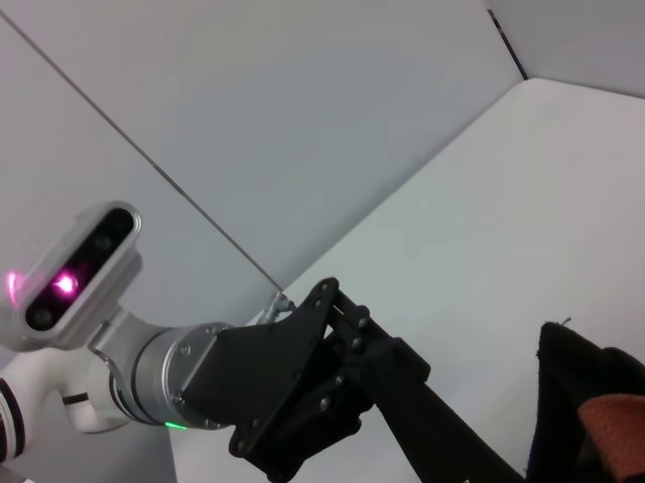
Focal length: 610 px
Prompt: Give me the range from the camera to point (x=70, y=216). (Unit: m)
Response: ~0.657 m

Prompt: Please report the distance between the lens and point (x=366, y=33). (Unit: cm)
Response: ~69.3 cm

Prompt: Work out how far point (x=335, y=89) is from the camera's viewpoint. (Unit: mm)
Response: ~705 mm

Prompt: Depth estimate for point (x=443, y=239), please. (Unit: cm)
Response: ~62.6 cm

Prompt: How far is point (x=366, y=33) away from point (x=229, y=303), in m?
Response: ~0.362 m

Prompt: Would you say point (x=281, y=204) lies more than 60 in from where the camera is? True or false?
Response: False

